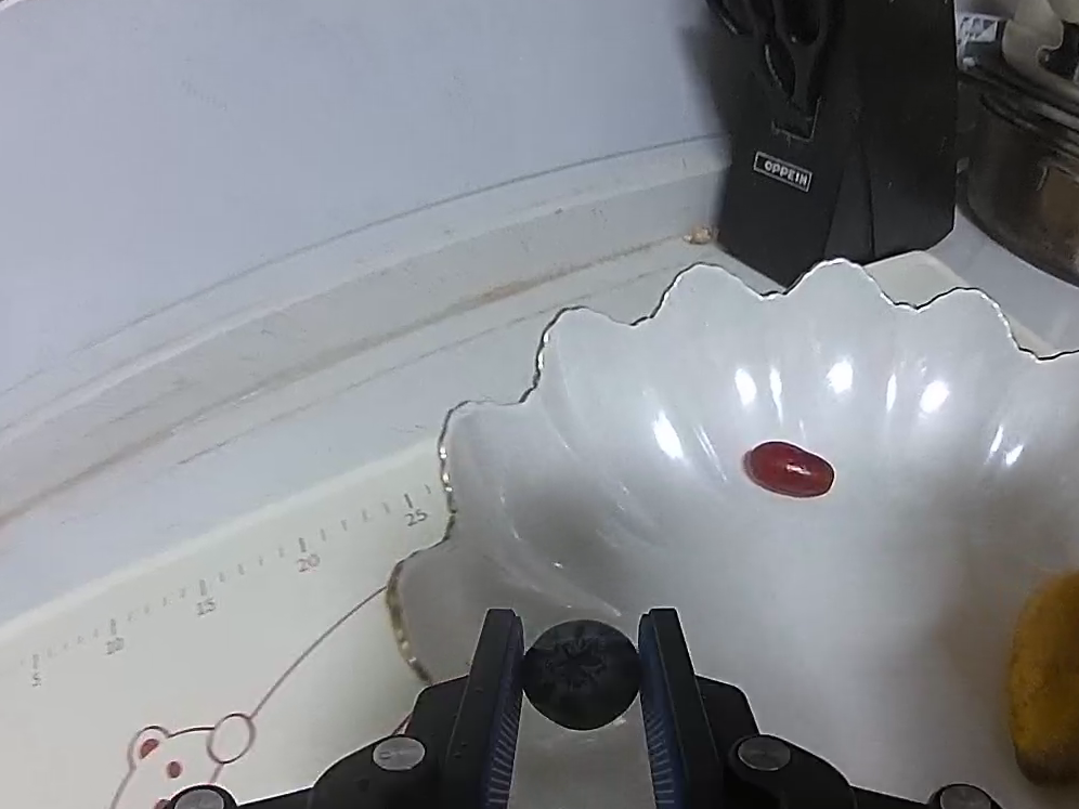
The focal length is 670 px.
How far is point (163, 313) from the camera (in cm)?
29.0
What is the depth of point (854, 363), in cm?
25.9
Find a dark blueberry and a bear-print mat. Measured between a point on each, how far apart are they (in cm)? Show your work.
Dark blueberry: at (581, 675), depth ≈ 11.3 cm
Bear-print mat: at (176, 623), depth ≈ 23.3 cm
Offset across the image ≈ 16.9 cm
Depth offset = 23.3 − 11.3 = 12.0 cm
Total distance = √(offset across the image² + depth offset²) = √(16.9² + 12.0²) = 20.7 cm
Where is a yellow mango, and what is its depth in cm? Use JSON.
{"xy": [1074, 678], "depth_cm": 15.4}
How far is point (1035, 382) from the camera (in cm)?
23.1
